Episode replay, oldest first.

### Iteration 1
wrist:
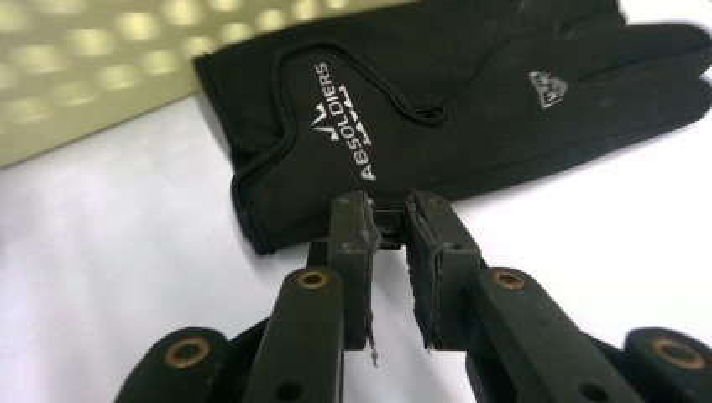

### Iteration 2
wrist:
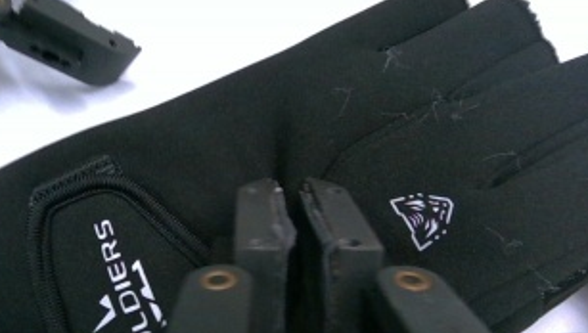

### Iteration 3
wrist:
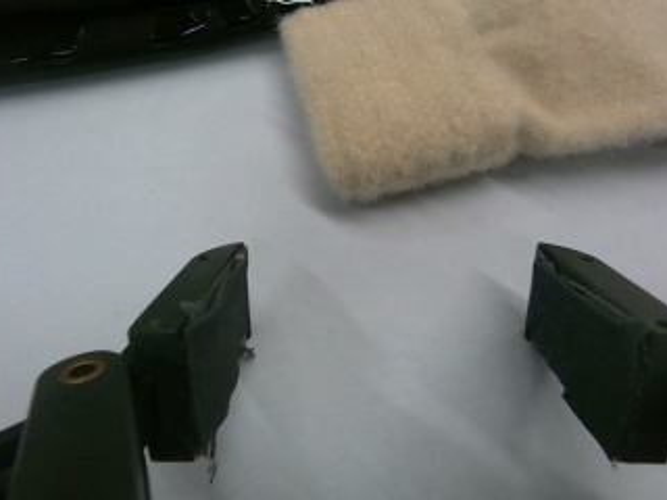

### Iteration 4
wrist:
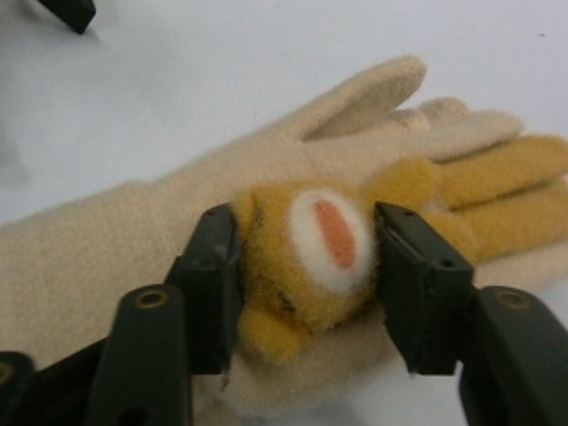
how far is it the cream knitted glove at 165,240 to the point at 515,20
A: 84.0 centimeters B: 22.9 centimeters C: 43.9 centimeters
B

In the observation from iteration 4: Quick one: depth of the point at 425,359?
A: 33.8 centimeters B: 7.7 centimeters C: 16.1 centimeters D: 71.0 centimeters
B

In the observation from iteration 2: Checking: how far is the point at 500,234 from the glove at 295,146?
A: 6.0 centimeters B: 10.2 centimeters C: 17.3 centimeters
A

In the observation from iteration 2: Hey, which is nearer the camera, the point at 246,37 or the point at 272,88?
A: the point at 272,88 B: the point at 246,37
A

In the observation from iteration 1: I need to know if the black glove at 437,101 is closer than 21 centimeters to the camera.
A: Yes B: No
A

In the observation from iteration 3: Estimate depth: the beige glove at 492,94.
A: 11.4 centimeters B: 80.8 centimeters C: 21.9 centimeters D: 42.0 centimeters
A

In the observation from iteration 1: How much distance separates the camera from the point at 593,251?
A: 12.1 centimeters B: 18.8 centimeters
A

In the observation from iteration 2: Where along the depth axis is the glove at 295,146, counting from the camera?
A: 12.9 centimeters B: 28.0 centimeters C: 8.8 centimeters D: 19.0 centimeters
A

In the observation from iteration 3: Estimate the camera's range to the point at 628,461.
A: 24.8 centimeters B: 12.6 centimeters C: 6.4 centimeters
C

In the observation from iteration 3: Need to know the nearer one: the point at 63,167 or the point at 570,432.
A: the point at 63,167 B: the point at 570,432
B

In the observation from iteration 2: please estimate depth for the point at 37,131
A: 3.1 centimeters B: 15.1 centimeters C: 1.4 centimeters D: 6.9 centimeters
B

